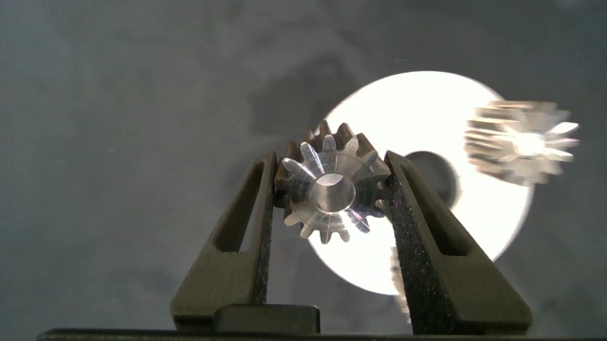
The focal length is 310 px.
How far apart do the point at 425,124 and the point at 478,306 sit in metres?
0.130

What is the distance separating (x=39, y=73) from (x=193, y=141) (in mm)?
90

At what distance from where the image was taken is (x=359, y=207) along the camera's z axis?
0.369 feet

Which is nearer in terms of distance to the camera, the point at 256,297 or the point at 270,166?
the point at 256,297

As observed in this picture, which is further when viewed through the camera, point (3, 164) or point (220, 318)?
point (3, 164)

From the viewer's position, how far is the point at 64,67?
0.168 meters

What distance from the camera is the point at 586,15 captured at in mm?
175

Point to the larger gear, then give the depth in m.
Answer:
(331, 192), 0.112 m

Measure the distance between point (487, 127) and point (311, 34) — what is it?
10.8 cm

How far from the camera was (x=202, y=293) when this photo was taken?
0.220 feet

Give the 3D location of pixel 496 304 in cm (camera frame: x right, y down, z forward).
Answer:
(4.1, 2.9, 6.5)

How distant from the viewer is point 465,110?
6.91 inches

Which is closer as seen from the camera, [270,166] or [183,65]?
[270,166]

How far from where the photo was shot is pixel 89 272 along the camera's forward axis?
7.69 inches

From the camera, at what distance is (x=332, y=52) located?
17.3 centimetres

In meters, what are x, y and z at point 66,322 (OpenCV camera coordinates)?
(-0.157, 0.101, 0.203)

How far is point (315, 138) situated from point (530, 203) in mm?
169

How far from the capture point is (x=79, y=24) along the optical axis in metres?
0.164
